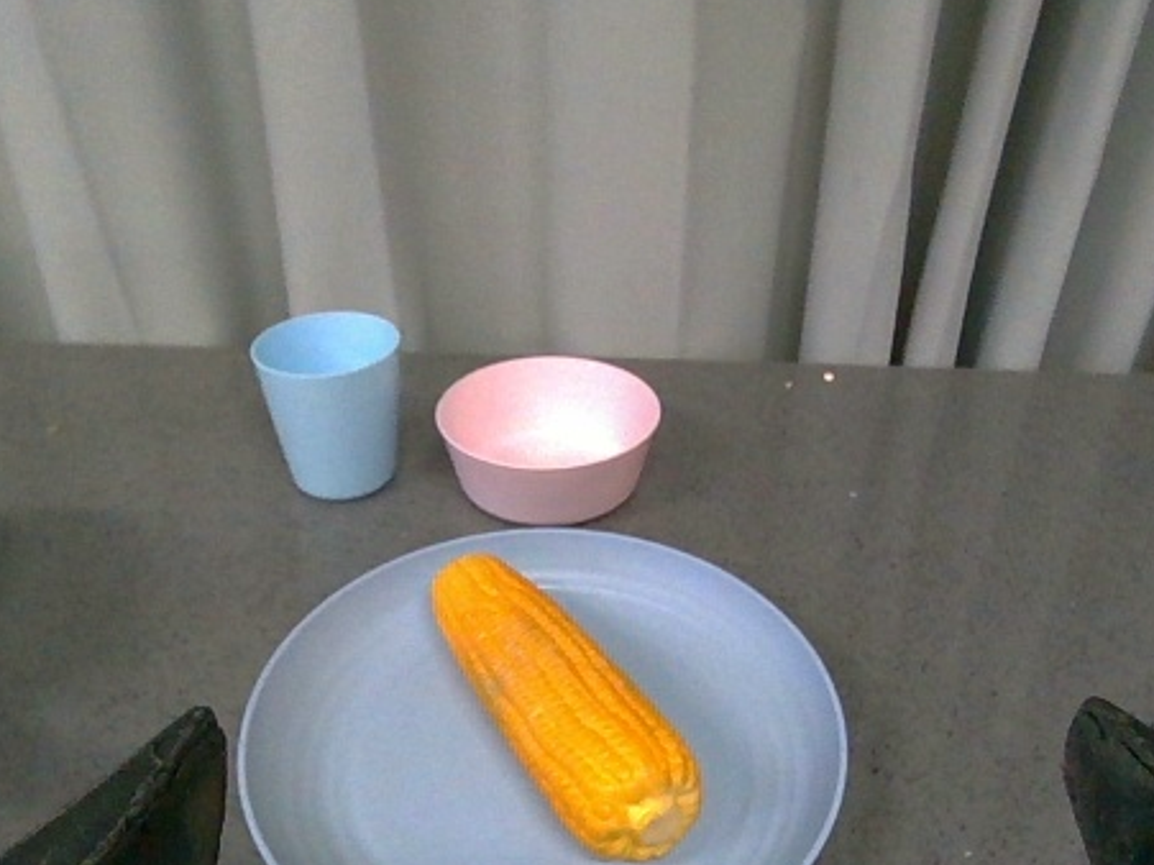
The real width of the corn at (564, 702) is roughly 5 centimetres.
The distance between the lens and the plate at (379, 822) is 37 centimetres.
